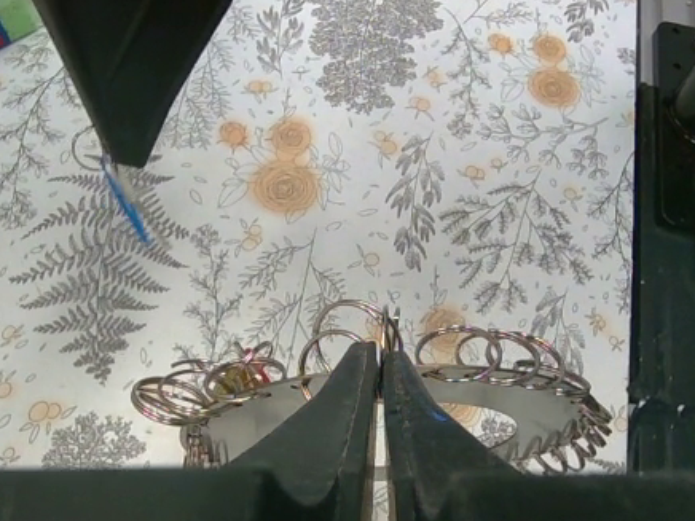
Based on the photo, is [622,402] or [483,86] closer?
[622,402]

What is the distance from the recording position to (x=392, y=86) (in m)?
0.46

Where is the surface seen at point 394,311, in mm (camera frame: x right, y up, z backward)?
(29, -31, -379)

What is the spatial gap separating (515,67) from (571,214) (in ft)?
0.44

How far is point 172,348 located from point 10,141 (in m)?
0.19

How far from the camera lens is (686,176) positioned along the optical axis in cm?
43.2

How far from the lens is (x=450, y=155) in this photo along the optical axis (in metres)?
0.44

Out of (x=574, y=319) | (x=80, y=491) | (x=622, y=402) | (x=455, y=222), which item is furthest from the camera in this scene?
(x=455, y=222)

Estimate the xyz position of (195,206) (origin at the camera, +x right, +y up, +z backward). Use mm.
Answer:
(-97, 34, -408)

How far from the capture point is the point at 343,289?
0.39 meters

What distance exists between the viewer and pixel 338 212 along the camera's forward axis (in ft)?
1.35

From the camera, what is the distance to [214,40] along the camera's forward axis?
477mm

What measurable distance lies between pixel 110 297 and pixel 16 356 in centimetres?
5.9

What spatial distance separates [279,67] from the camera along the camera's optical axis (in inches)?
18.39

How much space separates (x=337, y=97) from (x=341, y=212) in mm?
97

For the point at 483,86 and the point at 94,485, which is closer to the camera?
the point at 94,485

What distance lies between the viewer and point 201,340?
0.37 metres

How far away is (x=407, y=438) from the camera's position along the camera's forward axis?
88 mm

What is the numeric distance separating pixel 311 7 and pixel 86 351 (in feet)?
1.02

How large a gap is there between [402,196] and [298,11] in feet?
0.60

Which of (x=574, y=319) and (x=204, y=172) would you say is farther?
(x=204, y=172)

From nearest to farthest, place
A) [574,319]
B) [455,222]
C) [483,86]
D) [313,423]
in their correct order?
[313,423]
[574,319]
[455,222]
[483,86]

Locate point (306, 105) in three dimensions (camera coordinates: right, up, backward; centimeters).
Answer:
(-2.8, 11.0, -45.2)
